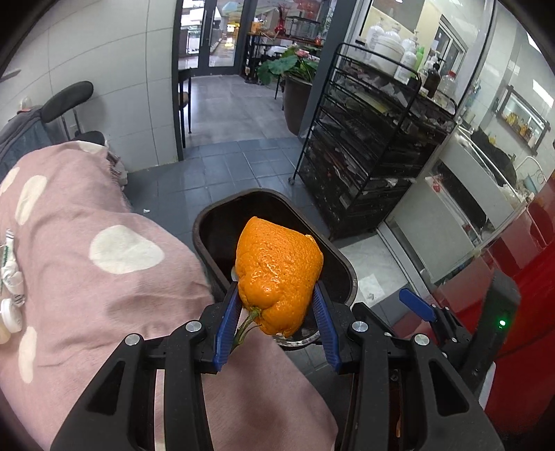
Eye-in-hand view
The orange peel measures 4.5 cm across.
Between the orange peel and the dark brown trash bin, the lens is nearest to the orange peel.
